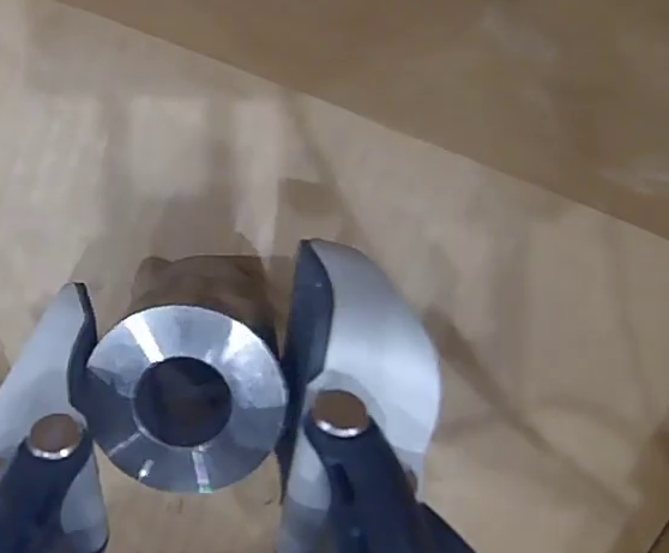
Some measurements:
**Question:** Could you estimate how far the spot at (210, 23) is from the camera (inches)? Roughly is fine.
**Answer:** about 4 inches

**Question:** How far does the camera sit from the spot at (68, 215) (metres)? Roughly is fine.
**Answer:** about 0.14 metres

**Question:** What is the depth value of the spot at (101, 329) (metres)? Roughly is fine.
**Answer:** about 0.15 metres

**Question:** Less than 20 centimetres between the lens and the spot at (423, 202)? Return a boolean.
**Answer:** true

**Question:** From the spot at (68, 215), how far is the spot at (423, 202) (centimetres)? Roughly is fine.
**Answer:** about 9 centimetres

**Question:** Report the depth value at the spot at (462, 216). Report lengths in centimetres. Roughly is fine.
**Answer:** about 16 centimetres

